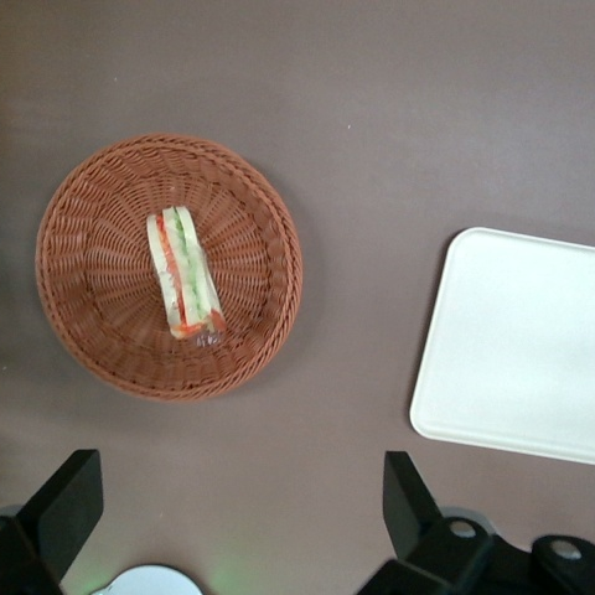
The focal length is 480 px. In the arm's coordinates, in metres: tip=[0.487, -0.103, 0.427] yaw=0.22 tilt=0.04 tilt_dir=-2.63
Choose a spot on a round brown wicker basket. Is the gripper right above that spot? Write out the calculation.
Round brown wicker basket: at (254, 210)
Where the gripper would land: (281, 291)
Gap right in the image ≈ -0.029 m
Gap up in the image ≈ 0.089 m
Image right, in the arm's axes = (cos(yaw), sin(yaw)) = (cos(0.22), sin(0.22)) = (0.976, 0.218)
Image up, in the arm's axes = (-sin(yaw), cos(yaw)) = (-0.218, 0.976)
Move = gap right × image right + gap up × image up = -0.029 × (0.976, 0.218) + 0.089 × (-0.218, 0.976) = (-0.048, 0.081) m
New position = tip + move = (0.487, -0.103) + (-0.048, 0.081) = (0.439, -0.022) m
Distance to move = √((-0.048)² + 0.081²) = 0.094 m
Lined up (within 0.02 m)? 0.094 ≥ 0.02, so no
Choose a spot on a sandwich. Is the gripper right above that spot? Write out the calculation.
Sandwich: at (184, 273)
Where the gripper would land: (281, 291)
Gap right in the image ≈ -0.097 m
Gap up in the image ≈ 0.026 m
Image right, in the arm's axes = (cos(yaw), sin(yaw)) = (cos(0.22), sin(0.22)) = (0.976, 0.218)
Image up, in the arm's axes = (-sin(yaw), cos(yaw)) = (-0.218, 0.976)
Move = gap right × image right + gap up × image up = -0.097 × (0.976, 0.218) + 0.026 × (-0.218, 0.976) = (-0.100, 0.004) m
New position = tip + move = (0.487, -0.103) + (-0.100, 0.004) = (0.387, -0.099) m
Distance to move = √((-0.100)² + 0.004²) = 0.100 m
Lined up (within 0.02 m)? 0.100 ≥ 0.02, so no
